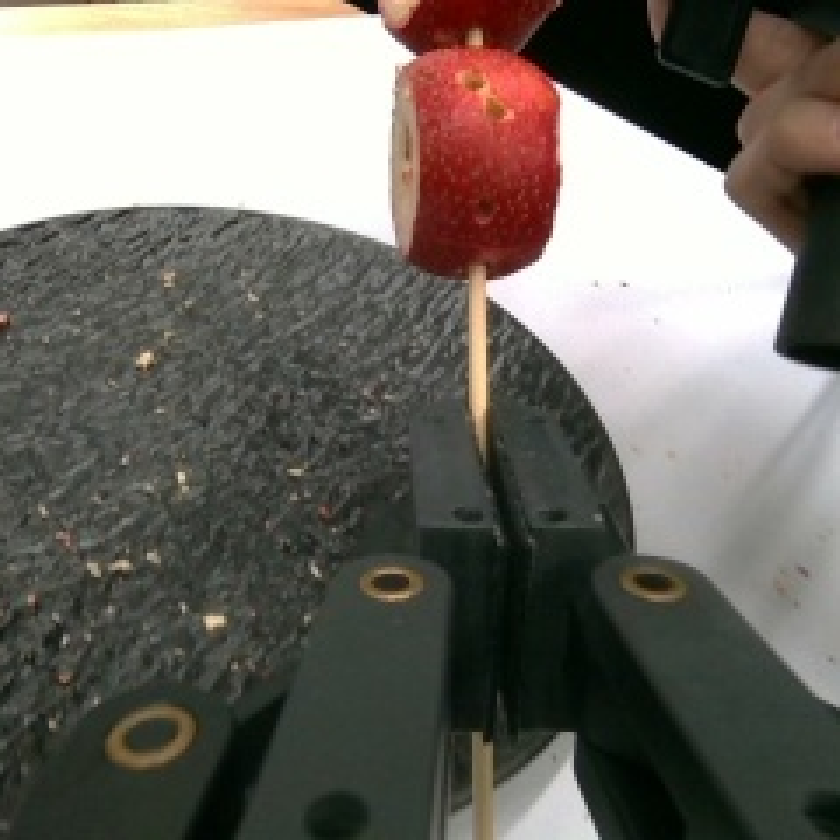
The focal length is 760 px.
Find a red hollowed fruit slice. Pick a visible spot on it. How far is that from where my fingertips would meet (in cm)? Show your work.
Where the fingertips would meet: at (464, 470), depth ≈ 11.4 cm
Red hollowed fruit slice: at (474, 176), depth ≈ 9.4 cm
Forward = object depth - fingertip depth = 9.4 - 11.4 = -2.0 cm
Right of the fingertips ≈ 0.0 cm
Down from the fingertips ≈ -3.8 cm
Total distance = √(forward² + right² + down²) = √((-2.0)² + 0.0² + (-3.8)²) = 4.3 cm
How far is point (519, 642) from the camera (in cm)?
8.0
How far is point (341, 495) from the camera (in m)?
0.203
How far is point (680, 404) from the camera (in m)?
0.285
